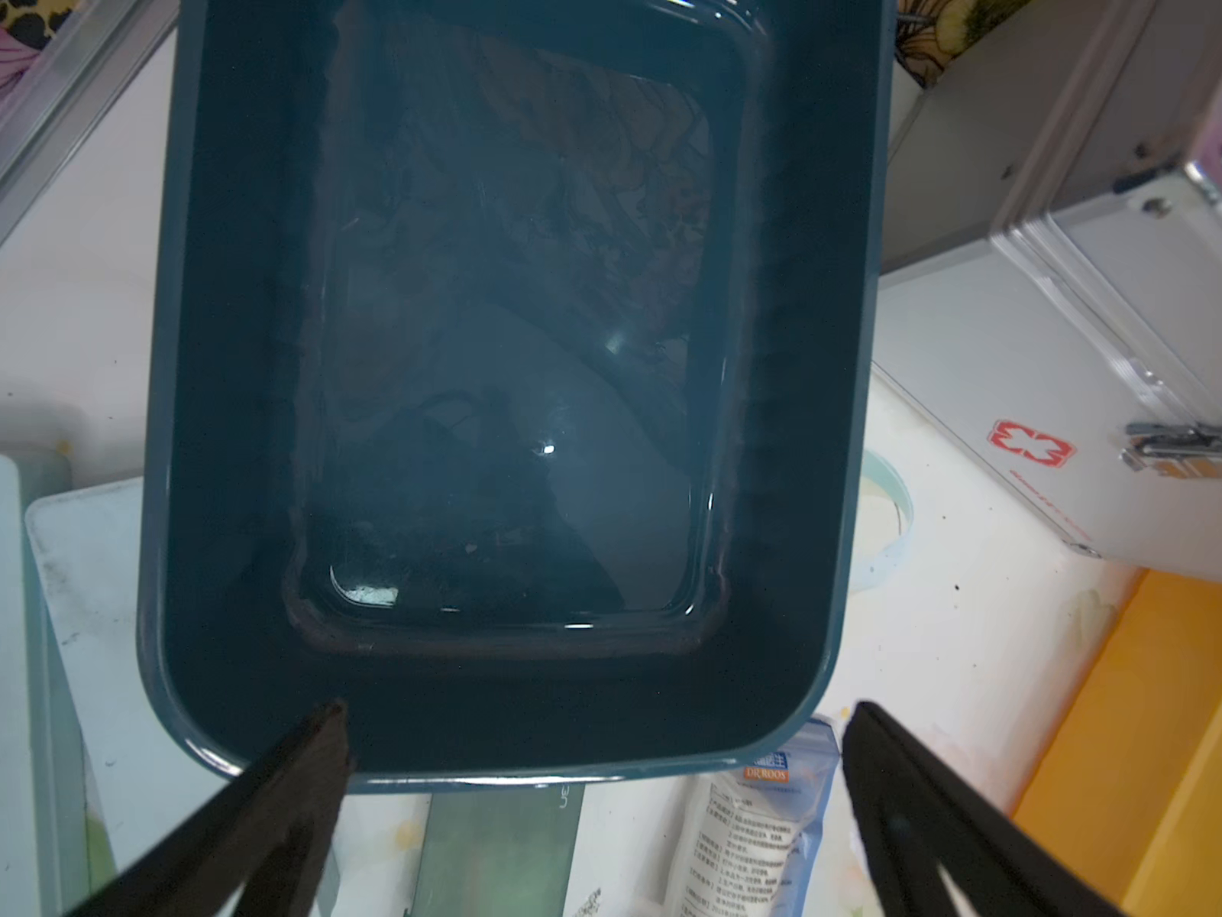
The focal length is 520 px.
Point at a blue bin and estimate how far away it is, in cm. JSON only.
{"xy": [518, 224], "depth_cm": 24.4}
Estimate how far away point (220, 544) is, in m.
0.19
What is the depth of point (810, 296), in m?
0.24
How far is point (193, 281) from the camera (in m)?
0.17
